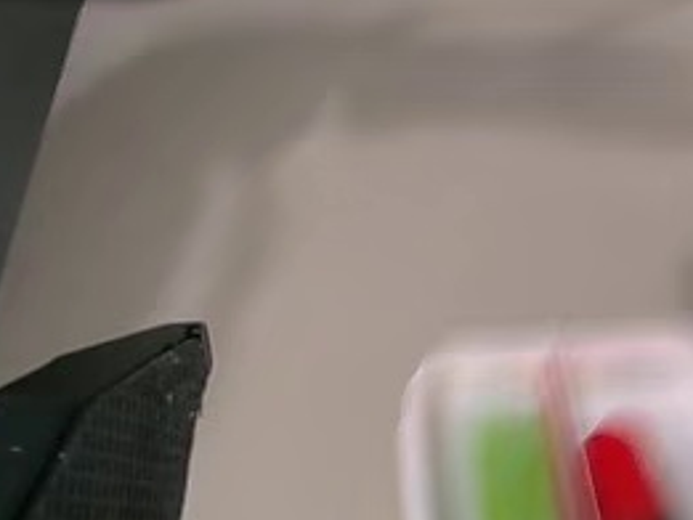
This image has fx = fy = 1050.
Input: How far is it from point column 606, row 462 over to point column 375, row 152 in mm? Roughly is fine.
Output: 147 mm.
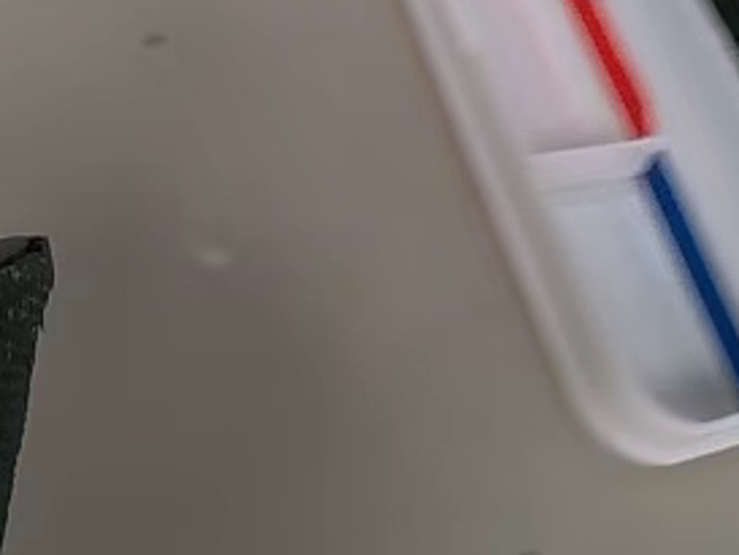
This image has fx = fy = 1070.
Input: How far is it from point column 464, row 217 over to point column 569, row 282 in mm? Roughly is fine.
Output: 26 mm.
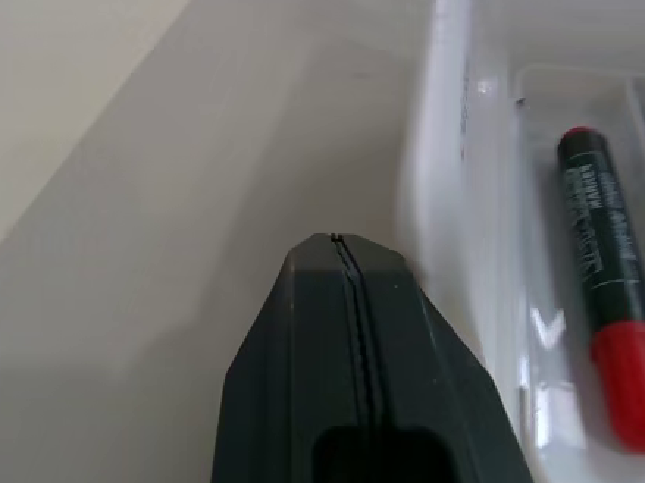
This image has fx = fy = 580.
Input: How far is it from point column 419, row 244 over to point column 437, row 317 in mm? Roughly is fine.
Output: 13 mm.
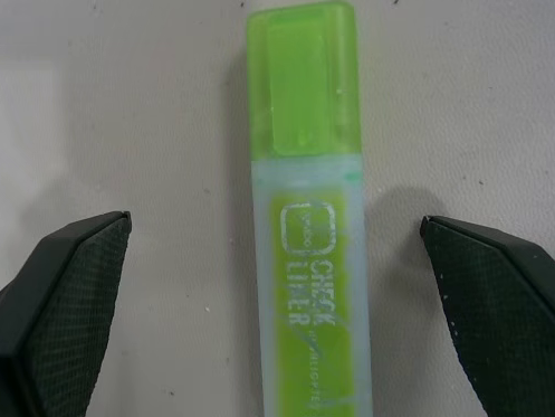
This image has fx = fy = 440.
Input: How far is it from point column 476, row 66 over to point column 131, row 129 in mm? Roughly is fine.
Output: 90 mm.
